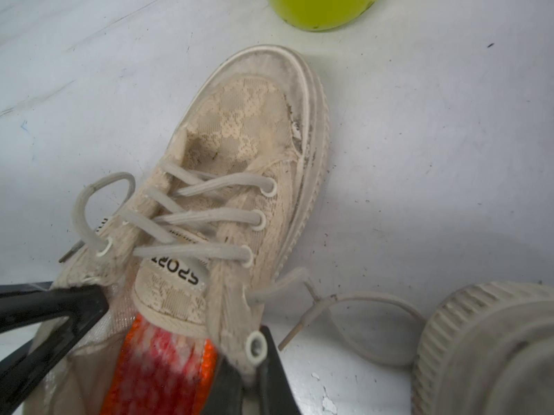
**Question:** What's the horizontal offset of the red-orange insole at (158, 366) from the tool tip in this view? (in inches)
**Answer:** 1.8 in to the left, approximately.

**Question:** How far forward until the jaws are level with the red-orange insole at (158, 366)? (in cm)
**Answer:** Approx. 0.5 cm.

